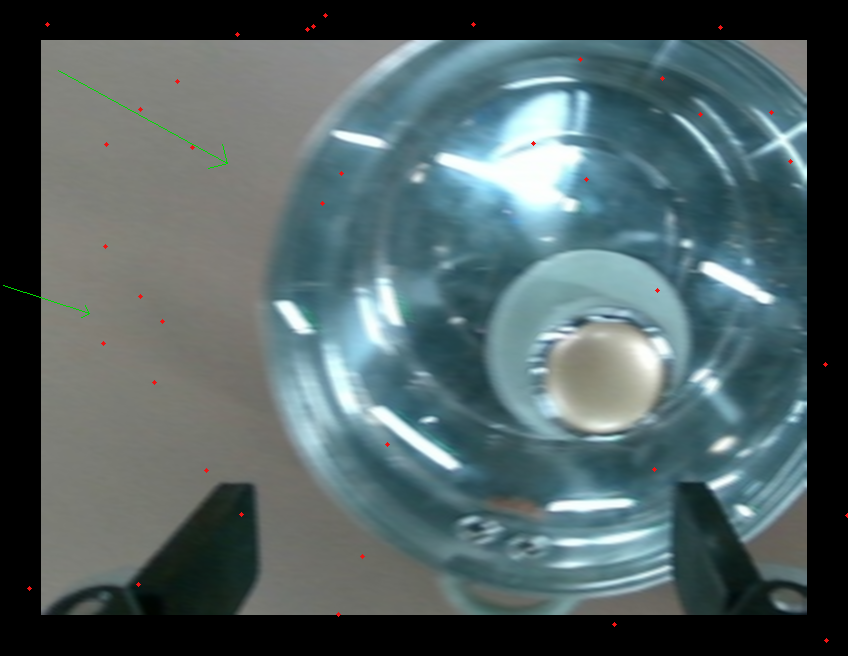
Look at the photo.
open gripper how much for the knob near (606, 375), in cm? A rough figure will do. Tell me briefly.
Best guess: 4 cm.

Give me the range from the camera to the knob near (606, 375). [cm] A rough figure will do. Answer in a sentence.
The depth is 21 cm.

